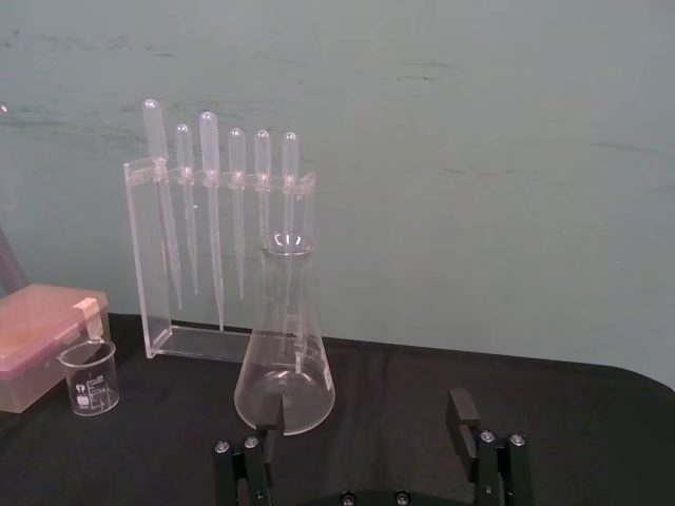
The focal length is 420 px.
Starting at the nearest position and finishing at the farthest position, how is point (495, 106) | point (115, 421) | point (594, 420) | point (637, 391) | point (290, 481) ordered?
1. point (290, 481)
2. point (115, 421)
3. point (594, 420)
4. point (637, 391)
5. point (495, 106)

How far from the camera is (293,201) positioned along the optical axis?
36.7 centimetres

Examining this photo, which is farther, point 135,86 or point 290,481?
point 135,86

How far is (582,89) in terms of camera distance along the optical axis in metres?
0.576

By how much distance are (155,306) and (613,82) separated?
652 millimetres

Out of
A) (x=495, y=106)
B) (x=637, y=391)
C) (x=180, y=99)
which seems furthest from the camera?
(x=180, y=99)

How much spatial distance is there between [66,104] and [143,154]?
142 mm

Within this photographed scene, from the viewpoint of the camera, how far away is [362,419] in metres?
0.356

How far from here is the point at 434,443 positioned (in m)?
0.335

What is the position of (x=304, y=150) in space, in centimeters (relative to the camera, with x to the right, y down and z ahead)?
(-5.8, -17.1, 64.9)

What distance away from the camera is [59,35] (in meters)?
0.628

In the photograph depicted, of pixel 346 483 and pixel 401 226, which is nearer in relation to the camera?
pixel 346 483

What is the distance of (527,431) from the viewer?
35.3cm

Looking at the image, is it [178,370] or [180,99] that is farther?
[180,99]

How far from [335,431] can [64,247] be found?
68.0 cm

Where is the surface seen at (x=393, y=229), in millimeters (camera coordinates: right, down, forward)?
(85, -50, 677)

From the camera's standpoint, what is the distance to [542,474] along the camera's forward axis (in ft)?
1.030

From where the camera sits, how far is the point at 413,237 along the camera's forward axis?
678 mm

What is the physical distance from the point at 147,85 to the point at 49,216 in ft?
1.031

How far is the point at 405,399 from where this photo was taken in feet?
1.254

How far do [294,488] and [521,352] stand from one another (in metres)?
0.561

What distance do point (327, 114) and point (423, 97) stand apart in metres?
0.143

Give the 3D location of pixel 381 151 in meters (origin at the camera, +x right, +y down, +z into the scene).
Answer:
(0.061, -0.166, 0.635)
